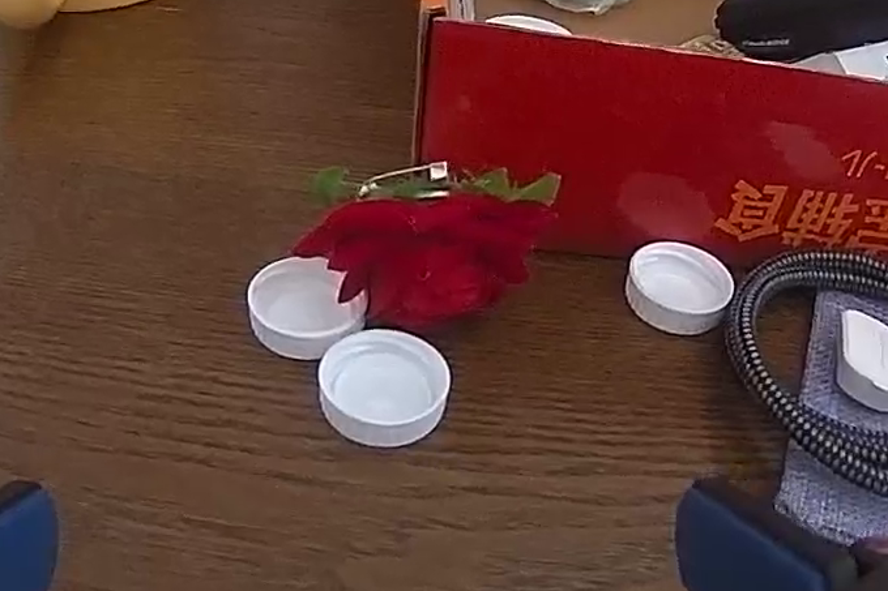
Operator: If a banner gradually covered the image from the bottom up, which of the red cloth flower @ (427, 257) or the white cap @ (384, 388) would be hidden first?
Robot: The white cap.
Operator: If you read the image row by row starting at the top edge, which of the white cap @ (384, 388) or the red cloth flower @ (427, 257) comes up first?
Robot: The red cloth flower.
